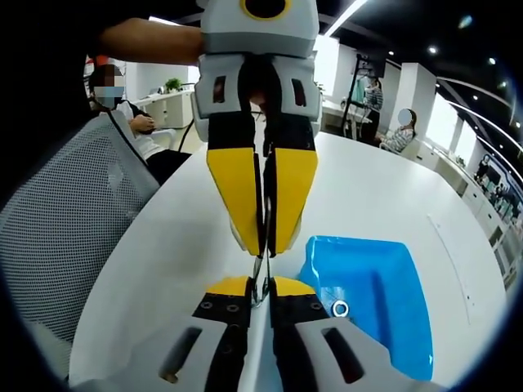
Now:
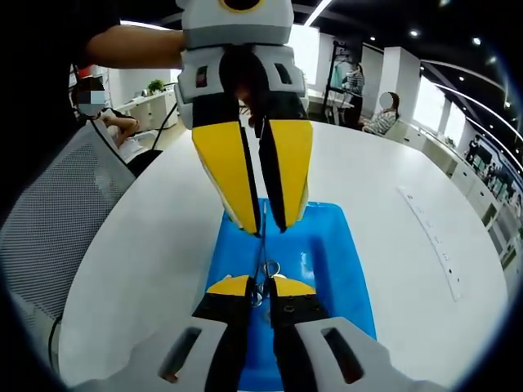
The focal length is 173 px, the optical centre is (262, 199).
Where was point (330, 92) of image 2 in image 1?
[350, 106]
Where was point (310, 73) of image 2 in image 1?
[329, 85]
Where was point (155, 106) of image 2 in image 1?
[171, 104]
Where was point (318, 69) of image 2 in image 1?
[336, 81]
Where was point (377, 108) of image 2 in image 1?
[394, 124]
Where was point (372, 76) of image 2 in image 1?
[388, 91]
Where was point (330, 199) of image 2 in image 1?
[379, 229]
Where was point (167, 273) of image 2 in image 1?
hidden
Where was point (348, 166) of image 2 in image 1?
[387, 191]
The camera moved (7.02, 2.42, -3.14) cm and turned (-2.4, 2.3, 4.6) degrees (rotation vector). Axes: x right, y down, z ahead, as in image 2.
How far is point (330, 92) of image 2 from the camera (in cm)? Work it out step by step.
Match in image 1: (350, 106)
Lens distortion: too large to triangulate
Depth ≈ 166.4 cm
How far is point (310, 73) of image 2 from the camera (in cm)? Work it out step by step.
Match in image 1: (329, 85)
Lens distortion: too large to triangulate
Depth ≈ 309.7 cm
